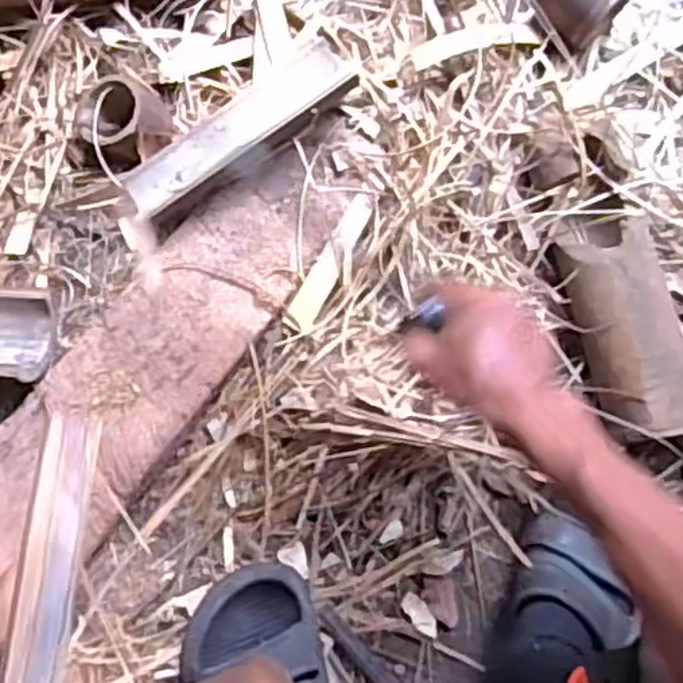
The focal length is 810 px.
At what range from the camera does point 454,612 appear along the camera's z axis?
71.4 centimetres

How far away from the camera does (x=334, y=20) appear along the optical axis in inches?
31.28

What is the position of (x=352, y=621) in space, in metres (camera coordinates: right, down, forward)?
(0.009, 0.225, 0.698)

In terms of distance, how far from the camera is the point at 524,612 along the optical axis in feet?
2.16

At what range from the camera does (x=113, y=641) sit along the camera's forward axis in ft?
2.18

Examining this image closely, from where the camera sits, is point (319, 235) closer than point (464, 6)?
Yes

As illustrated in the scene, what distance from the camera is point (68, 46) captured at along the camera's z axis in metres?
0.79

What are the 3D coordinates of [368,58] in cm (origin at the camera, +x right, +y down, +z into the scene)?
(2.7, -28.2, 77.2)

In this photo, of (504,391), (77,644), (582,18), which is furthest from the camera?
(582,18)

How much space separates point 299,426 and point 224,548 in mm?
117

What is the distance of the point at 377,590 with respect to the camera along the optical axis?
70.2 centimetres

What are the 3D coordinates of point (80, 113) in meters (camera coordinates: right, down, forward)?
(-0.257, -0.225, 0.769)

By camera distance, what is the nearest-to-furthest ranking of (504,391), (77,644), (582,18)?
(504,391) → (77,644) → (582,18)

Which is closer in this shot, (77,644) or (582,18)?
(77,644)

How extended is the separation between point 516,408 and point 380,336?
0.23 m

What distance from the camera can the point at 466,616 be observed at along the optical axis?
0.72 metres

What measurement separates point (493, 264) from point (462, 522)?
0.23 metres

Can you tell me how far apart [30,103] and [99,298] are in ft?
0.73

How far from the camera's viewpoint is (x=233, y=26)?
2.682ft

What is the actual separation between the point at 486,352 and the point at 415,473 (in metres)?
0.22

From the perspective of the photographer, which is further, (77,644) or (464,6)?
(464,6)

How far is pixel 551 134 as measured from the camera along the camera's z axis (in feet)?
2.39

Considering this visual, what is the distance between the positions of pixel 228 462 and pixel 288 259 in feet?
0.60
